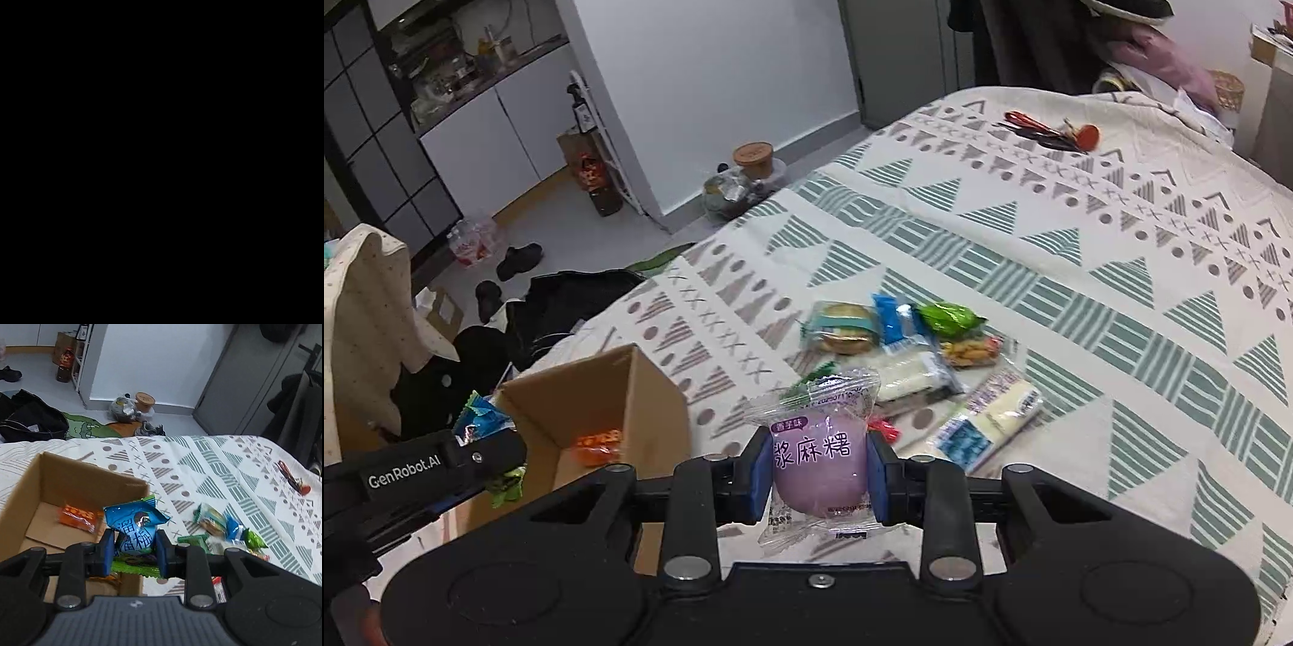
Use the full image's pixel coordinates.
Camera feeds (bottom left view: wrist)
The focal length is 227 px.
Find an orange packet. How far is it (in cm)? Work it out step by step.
Pixel: (77, 518)
Edges: (59, 513), (97, 523)
Size in the image = sqrt((97 - 59)^2 + (523 - 513)^2) = 39 px
Actual size: about 5.6 cm
Distance = focal length * actual size / size in the image = 227 * 5.6 / 39 = 32.6 cm
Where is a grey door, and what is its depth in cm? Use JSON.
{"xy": [259, 378], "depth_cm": 123.1}
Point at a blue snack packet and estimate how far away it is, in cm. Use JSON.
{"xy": [136, 525], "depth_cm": 14.2}
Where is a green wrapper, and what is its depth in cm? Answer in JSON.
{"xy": [135, 568], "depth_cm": 13.5}
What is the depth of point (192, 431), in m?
1.65
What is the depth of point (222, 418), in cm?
157.9
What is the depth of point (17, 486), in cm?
23.0
